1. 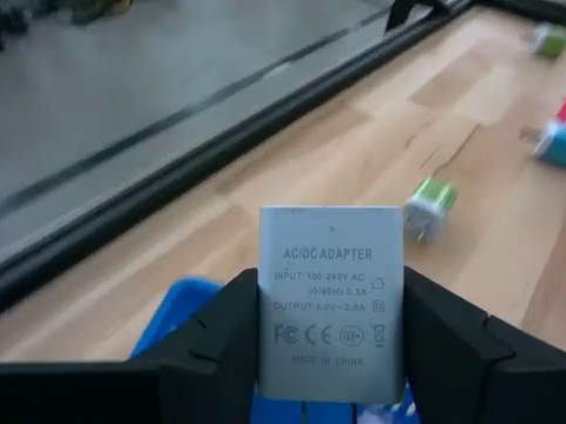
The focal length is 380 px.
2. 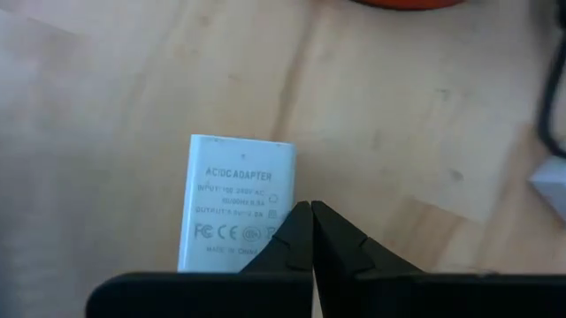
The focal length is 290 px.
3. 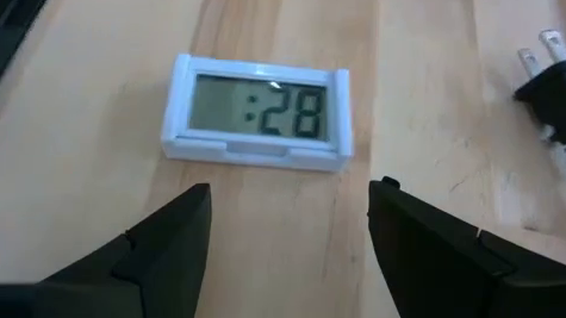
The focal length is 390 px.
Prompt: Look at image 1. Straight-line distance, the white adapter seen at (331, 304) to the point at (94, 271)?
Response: 0.19 m

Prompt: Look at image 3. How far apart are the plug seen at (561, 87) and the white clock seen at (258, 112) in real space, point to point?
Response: 0.11 m

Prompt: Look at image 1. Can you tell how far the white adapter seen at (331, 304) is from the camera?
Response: 0.09 m

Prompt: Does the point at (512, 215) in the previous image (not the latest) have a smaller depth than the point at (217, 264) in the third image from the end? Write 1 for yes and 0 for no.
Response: 1

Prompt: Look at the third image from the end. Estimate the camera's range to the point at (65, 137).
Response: 1.62 m

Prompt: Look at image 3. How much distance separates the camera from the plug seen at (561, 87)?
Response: 0.15 m

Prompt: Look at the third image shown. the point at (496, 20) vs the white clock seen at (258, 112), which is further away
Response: the point at (496, 20)

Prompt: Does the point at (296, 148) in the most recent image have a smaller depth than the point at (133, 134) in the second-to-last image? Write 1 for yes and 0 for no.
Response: 0

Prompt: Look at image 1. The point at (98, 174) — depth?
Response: 1.48 m

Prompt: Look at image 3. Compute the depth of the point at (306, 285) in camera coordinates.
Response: 0.13 m

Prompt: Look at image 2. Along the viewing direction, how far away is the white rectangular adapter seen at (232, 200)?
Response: 0.09 m

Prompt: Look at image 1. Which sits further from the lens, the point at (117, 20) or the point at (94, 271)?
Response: the point at (117, 20)

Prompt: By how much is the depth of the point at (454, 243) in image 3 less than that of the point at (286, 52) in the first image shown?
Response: 2.15 m

